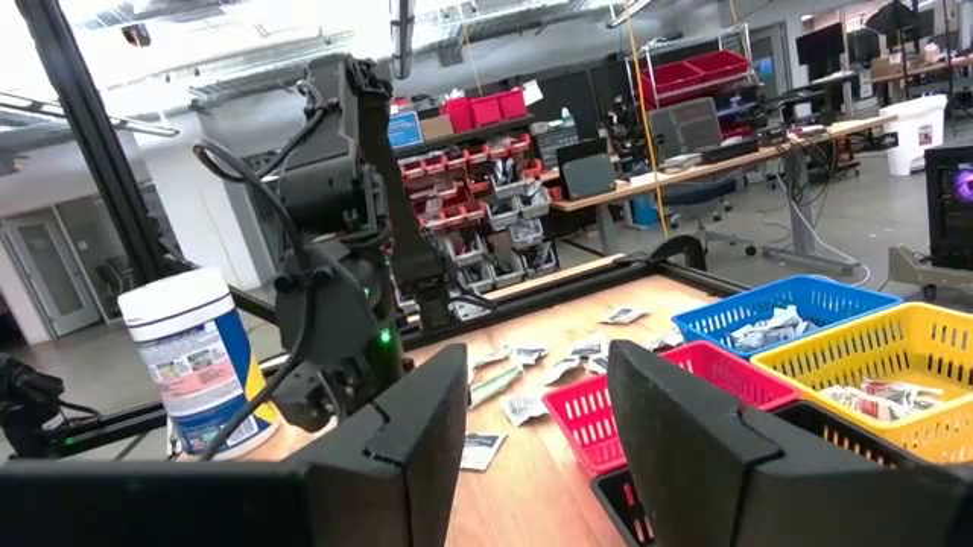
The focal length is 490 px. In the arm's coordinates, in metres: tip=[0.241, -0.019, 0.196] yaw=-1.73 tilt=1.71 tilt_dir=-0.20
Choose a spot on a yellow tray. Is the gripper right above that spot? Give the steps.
Yellow tray: pixel (906, 344)
Going straight down, the gripper lands: below the picture
Error right in the picture ≈ 0.285 m
Error up in the picture ≈ 0.268 m
Picture right, in the arm's axes = (cos(yaw), sin(yaw)) = (cos(-1.73), sin(-1.73)) = (-0.159, -0.987)
Picture up, in the arm's axes = (-sin(yaw), cos(yaw)) = (0.987, -0.159)
Move = error right × picture right + error up × picture up = 0.285 × (-0.159, -0.987) + 0.268 × (0.987, -0.159) = (0.219, -0.324) m
New position = tip + move = (0.241, -0.019) + (0.219, -0.324) = (0.460, -0.343) m
Length of the move = √(0.219² + (-0.324)²) = 0.391 m
Lined up (within 0.02 m)? 0.391 ≥ 0.02, so no
